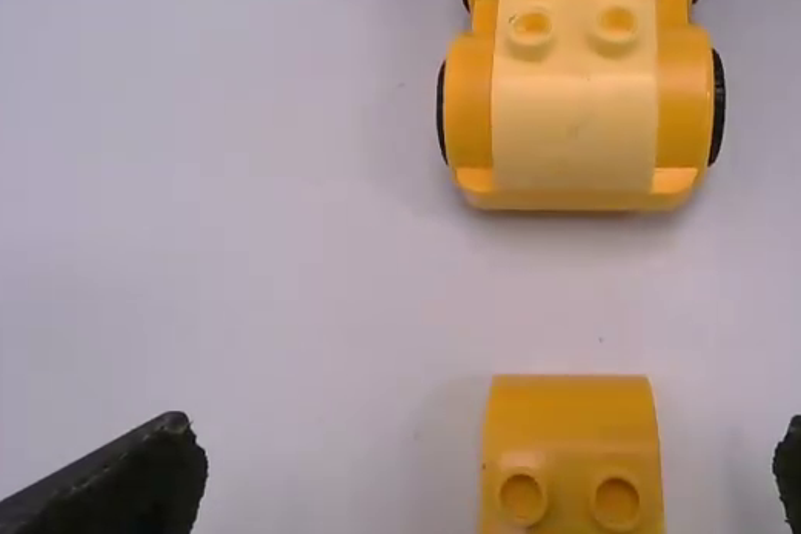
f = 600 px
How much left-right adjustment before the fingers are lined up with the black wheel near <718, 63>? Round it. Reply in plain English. The side-to-side move that centers the gripper on the black wheel near <718, 63> is 0.05 m to the right.
